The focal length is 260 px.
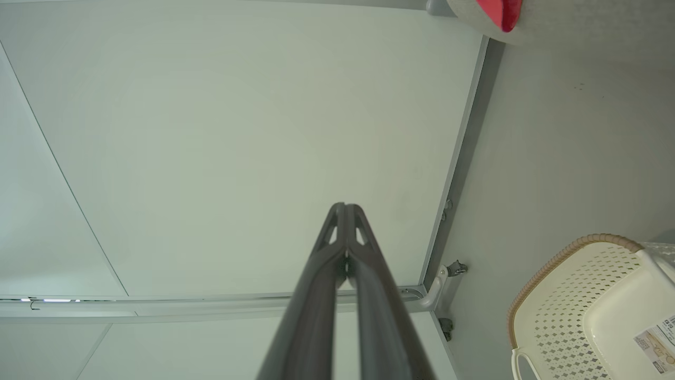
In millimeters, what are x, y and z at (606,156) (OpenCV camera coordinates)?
(463, -56, 424)

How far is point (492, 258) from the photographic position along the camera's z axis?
72.3 cm

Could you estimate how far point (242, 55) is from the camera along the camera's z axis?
2.049 ft

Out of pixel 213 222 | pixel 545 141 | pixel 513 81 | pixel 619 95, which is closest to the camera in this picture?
pixel 619 95

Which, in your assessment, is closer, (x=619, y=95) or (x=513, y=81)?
(x=619, y=95)

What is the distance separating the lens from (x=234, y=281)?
983 mm

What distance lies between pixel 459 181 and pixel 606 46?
740 millimetres

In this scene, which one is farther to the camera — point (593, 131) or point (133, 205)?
point (133, 205)

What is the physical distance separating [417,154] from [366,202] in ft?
0.721

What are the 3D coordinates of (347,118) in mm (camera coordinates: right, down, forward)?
(30, -194, 714)

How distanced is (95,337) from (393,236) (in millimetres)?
1028

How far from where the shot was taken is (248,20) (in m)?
0.591

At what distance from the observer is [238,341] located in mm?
814

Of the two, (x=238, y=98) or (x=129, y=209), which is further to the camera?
(x=129, y=209)

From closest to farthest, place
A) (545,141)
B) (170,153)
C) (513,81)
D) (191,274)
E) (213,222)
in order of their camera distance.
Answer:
(545,141) < (513,81) < (170,153) < (213,222) < (191,274)

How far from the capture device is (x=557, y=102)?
51.6 centimetres

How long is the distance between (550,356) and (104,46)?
112.6 centimetres

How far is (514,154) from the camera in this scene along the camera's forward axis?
2.096 feet

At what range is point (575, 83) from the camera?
47.5 centimetres

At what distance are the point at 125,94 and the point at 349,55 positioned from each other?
0.580m

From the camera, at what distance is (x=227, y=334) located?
830mm

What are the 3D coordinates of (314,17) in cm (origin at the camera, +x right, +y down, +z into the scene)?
(-5.2, -40.1, 59.6)

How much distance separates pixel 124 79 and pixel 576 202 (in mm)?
1043
